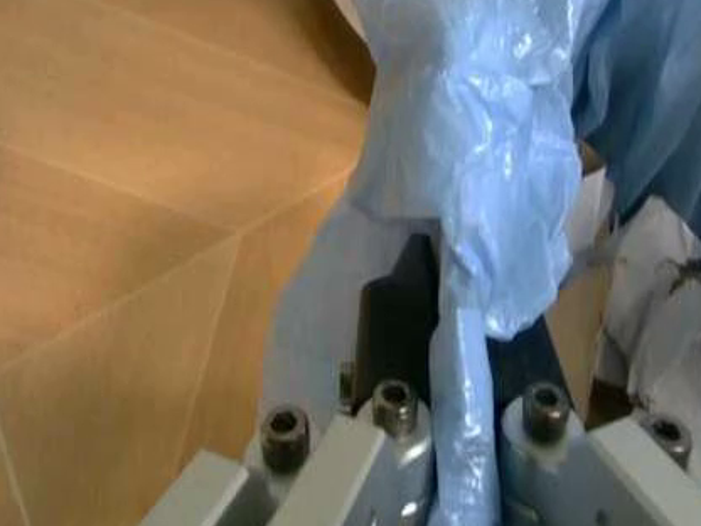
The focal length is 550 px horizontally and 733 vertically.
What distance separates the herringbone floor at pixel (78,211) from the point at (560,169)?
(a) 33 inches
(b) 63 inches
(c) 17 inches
c
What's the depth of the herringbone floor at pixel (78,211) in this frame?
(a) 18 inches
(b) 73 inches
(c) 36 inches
a
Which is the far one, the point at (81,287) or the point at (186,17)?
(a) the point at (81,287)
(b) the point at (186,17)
b
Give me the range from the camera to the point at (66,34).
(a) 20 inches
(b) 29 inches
a
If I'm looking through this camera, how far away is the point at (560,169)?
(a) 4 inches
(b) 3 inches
a
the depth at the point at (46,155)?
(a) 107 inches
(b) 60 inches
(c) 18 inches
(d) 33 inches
c
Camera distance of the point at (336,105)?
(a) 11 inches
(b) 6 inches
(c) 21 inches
c
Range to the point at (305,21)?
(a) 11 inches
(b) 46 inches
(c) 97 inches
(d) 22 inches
d
